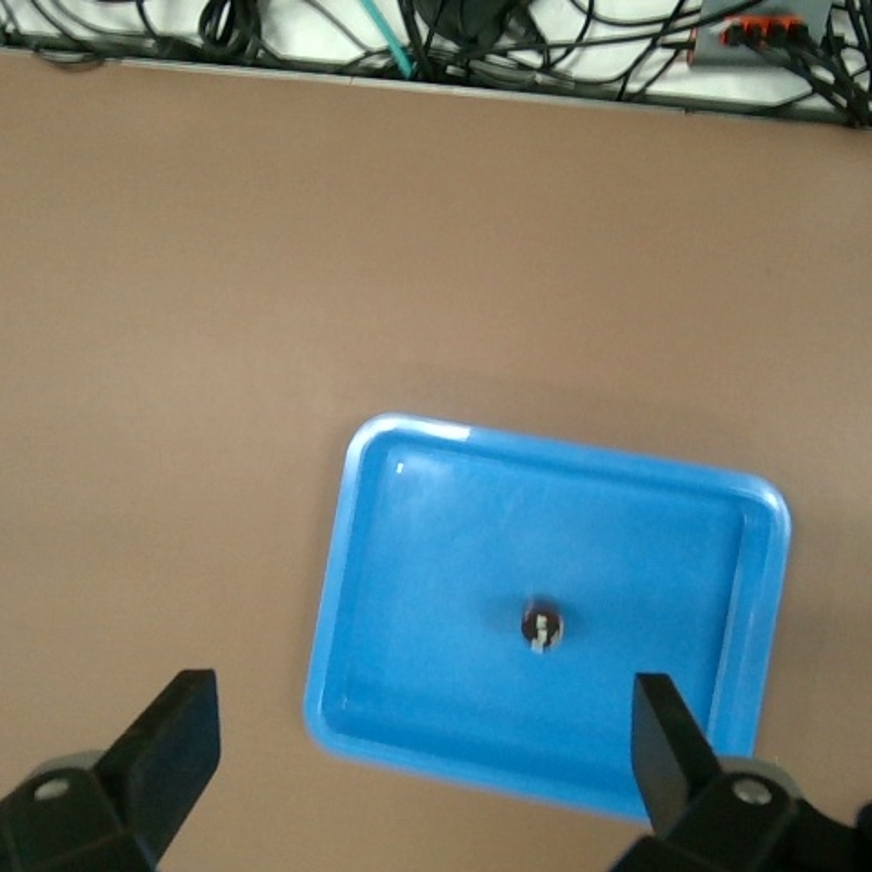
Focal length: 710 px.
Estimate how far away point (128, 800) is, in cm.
11.3
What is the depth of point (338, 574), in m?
0.537
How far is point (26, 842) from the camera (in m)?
0.092
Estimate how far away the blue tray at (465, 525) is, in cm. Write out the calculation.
Actual size ~ 33.3 cm
Edge pixels: (326, 583), (766, 659)
Size in pixels = sqrt((766 - 326)**2 + (659 - 583)**2) = 447 px
Distance = focal length * actual size / size in pixels = 710 * 33.3 / 447 = 52.9 cm
